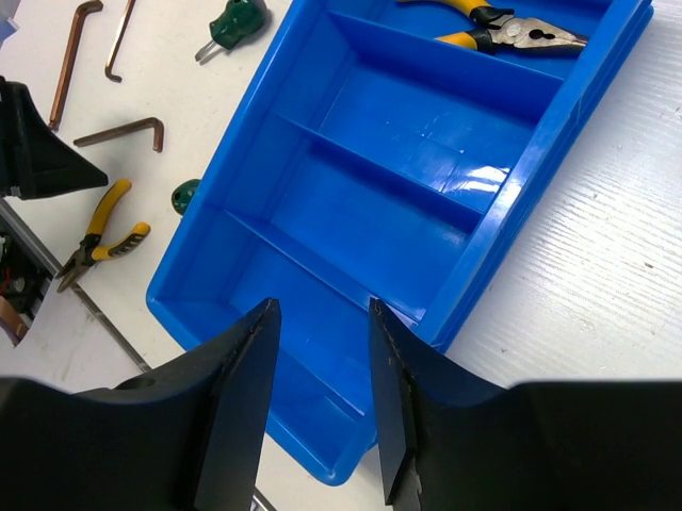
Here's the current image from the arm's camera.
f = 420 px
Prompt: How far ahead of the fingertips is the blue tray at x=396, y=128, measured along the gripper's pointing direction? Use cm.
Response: 20.3 centimetres

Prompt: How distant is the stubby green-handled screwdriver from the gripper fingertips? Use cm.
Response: 35.4 centimetres

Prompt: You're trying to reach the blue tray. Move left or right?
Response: right

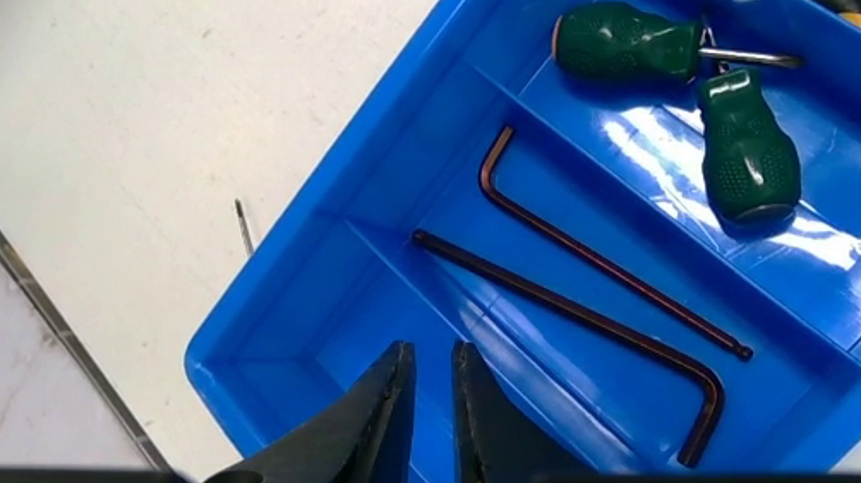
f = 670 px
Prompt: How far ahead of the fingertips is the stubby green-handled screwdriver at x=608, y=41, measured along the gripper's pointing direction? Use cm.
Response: 16.4 centimetres

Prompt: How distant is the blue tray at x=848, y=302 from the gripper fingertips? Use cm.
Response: 18.7 centimetres

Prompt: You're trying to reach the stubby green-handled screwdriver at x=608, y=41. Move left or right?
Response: right

